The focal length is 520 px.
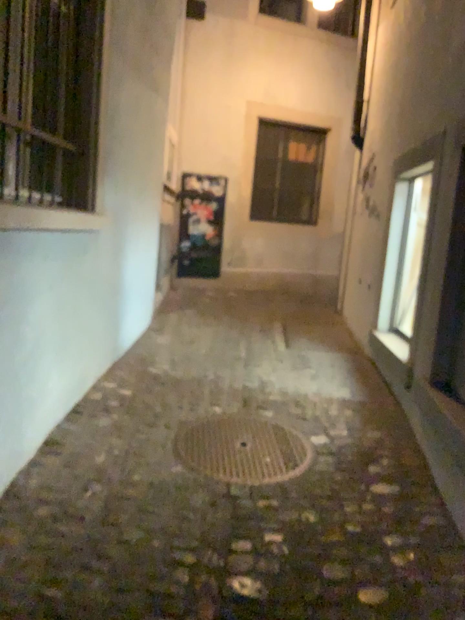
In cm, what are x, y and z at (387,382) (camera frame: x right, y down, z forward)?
(103, 53, 348)

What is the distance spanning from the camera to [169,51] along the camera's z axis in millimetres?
4379

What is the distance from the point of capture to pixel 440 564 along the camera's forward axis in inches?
71.2

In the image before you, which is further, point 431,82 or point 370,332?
point 370,332

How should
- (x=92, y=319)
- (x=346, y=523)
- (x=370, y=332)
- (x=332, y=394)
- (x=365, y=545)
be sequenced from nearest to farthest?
(x=365, y=545)
(x=346, y=523)
(x=92, y=319)
(x=332, y=394)
(x=370, y=332)

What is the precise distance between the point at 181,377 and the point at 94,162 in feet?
4.77

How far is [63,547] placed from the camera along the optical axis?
1771 millimetres

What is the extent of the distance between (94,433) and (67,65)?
1894 mm

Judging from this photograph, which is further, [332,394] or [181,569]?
[332,394]

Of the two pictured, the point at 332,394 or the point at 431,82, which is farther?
the point at 332,394

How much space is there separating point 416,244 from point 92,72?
7.01 feet

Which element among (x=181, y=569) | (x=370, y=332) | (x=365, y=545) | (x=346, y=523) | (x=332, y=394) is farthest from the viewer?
(x=370, y=332)

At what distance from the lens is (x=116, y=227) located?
349 centimetres

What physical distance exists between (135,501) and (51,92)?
74.5 inches

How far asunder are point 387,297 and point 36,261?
2.59 meters

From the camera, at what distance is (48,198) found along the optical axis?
237cm

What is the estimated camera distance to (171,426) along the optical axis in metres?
2.80

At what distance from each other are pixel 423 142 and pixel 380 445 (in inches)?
69.5

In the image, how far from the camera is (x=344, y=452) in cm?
260

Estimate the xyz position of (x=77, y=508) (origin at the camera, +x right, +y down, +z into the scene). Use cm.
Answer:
(-58, 78, 199)

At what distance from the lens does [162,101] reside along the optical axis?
432cm

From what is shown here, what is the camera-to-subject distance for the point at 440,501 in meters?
2.15

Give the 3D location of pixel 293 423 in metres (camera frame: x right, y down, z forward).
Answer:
(0.34, 0.67, 2.93)
